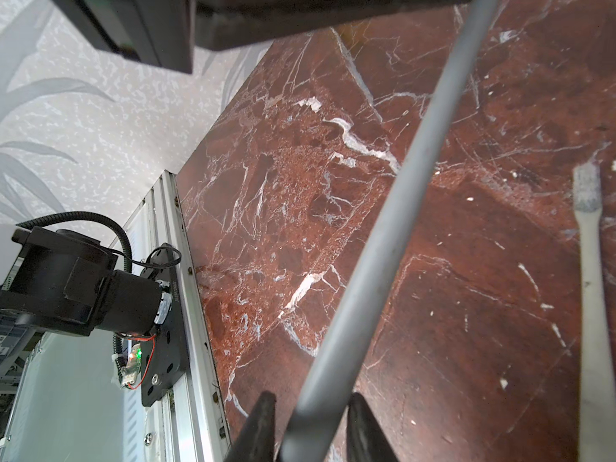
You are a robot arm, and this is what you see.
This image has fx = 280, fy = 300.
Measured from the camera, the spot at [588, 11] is 7.1 inches away.
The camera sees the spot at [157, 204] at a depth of 20.6 inches.
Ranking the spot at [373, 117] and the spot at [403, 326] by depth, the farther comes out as the spot at [373, 117].
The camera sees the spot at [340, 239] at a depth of 9.1 inches.
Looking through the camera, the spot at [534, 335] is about 5.3 inches away.
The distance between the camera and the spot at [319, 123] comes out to 12.3 inches.
